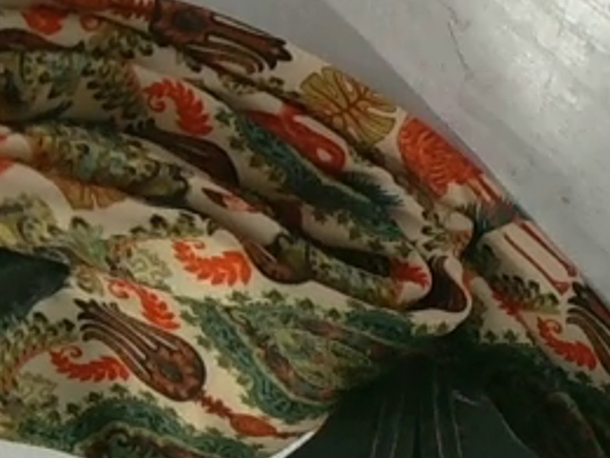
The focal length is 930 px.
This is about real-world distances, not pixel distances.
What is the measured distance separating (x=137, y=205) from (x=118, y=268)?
0.010 meters

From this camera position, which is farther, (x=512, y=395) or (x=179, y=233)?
(x=512, y=395)

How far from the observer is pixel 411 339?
12.0 cm

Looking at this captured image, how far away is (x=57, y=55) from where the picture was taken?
11.2cm

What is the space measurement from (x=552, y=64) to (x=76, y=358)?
2.94 inches

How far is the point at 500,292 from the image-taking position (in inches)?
5.12

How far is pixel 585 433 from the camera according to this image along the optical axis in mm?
128

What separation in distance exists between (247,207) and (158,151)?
0.042 ft

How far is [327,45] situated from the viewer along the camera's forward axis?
0.140 meters

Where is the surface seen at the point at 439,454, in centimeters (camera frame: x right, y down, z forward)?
(1.4, 2.3, 9.5)

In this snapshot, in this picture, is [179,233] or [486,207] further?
[486,207]

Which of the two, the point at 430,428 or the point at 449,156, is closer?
the point at 430,428

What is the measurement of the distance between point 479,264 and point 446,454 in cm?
4.2

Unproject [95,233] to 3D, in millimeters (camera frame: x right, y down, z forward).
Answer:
(-23, 1, 106)

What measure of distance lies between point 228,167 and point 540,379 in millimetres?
52

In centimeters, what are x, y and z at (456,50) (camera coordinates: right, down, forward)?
(2.1, -2.5, 12.7)

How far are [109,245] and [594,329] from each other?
6.7 centimetres

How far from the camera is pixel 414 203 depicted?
127 millimetres

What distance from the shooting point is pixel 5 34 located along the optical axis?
10.8cm

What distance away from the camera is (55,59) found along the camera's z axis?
0.366 ft

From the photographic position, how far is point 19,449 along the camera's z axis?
0.813 feet
